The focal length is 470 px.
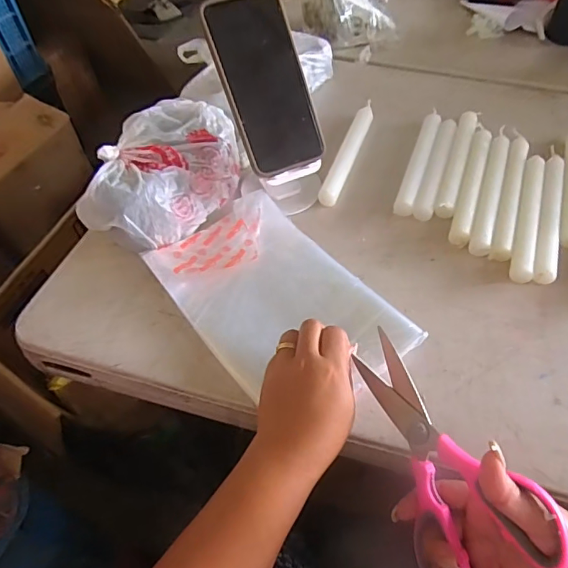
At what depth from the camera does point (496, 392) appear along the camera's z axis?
390 mm

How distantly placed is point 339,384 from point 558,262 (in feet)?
0.944

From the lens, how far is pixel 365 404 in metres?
0.395

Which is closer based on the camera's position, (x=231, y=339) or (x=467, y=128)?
(x=231, y=339)

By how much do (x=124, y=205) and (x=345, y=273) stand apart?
0.228m

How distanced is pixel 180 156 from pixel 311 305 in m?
0.230

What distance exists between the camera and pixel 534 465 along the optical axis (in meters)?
0.346

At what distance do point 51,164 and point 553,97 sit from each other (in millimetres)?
1351

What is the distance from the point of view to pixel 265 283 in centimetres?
46.9

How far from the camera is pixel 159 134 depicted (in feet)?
1.804

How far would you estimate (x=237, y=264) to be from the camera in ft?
1.621

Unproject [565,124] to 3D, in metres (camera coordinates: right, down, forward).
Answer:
(0.389, -0.217, 0.640)

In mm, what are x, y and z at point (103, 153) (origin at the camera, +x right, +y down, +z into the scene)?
(-185, -132, 531)

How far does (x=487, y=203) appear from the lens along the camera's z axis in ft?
1.680

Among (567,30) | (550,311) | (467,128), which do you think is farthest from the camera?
(567,30)

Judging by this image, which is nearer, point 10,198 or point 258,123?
point 258,123

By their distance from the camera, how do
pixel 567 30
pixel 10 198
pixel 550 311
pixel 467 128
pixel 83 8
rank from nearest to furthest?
1. pixel 550 311
2. pixel 467 128
3. pixel 567 30
4. pixel 10 198
5. pixel 83 8

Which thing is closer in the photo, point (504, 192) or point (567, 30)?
point (504, 192)

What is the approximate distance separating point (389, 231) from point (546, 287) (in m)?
0.175

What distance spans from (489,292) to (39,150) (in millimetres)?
1405

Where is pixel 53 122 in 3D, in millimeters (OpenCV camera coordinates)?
(-664, -460, 1509)

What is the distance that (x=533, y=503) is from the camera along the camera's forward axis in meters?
0.259

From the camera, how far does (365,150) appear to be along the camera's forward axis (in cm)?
60.5
